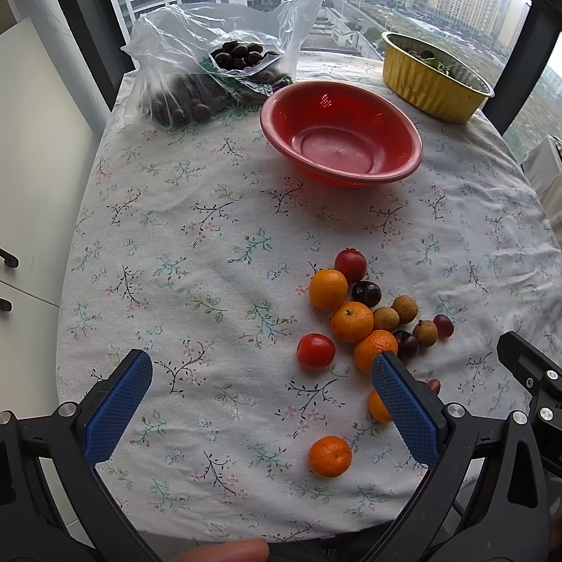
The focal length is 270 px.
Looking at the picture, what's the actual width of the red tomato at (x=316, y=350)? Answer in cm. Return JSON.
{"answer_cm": 3.3}
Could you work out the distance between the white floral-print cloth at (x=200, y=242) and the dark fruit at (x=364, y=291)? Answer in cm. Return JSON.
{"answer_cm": 16.9}
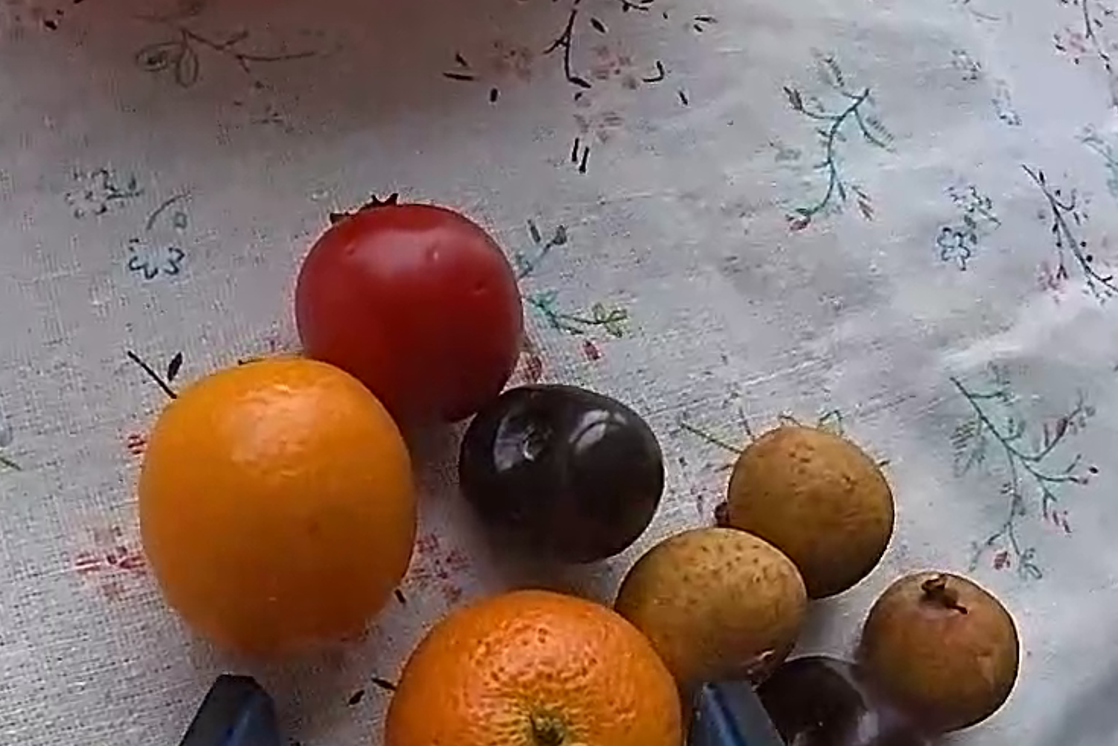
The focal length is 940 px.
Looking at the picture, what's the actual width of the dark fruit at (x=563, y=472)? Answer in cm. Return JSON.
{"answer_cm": 2.8}
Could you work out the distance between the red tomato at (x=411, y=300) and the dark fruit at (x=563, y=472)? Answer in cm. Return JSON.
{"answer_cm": 3.0}
